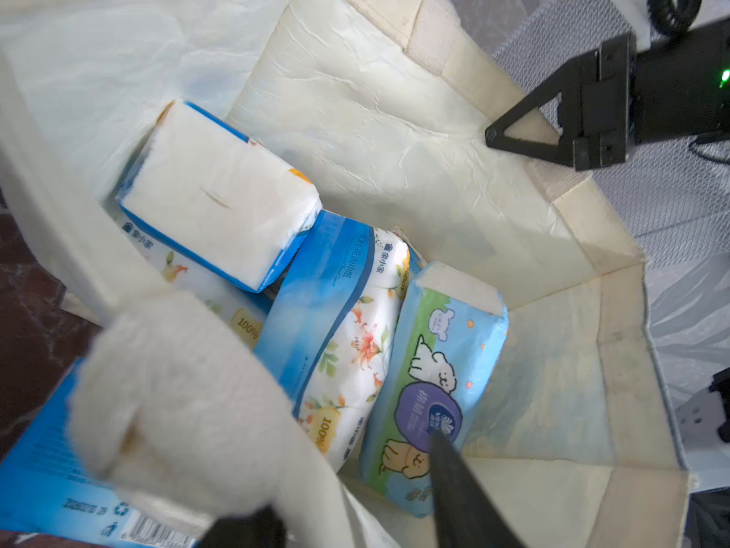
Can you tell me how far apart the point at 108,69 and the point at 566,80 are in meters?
0.248

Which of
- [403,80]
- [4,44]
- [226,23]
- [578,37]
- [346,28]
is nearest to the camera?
[4,44]

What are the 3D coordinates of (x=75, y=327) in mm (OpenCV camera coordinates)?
(-247, 43, 261)

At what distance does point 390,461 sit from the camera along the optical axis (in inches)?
7.22

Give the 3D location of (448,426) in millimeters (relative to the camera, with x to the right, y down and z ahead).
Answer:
(48, 82, 177)

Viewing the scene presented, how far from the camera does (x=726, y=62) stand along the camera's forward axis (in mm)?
162

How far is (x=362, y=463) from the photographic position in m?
0.191

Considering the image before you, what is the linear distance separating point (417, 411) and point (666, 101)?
225 millimetres

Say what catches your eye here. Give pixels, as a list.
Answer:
- cream handle (173,408)

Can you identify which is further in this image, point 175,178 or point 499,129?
point 499,129

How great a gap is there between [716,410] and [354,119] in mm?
396

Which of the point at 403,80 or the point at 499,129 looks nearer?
the point at 403,80

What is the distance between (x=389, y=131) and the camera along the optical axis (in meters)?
0.248

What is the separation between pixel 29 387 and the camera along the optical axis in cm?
23.6

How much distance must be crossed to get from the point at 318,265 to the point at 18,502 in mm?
214

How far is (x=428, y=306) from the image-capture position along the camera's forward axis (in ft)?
0.590

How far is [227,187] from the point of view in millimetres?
178

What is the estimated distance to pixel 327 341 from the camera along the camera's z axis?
0.569ft
